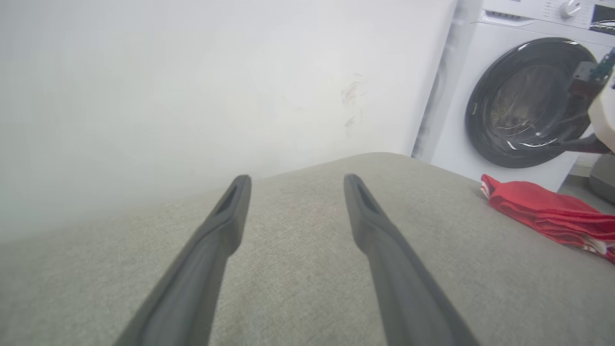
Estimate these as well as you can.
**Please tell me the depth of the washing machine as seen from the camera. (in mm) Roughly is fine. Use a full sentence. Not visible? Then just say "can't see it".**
Seen from the camera, the washing machine lies at a depth of 852 mm.

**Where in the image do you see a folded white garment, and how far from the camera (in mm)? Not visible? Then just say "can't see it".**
can't see it

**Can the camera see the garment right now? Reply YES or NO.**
YES

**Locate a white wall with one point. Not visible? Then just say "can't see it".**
[191, 96]

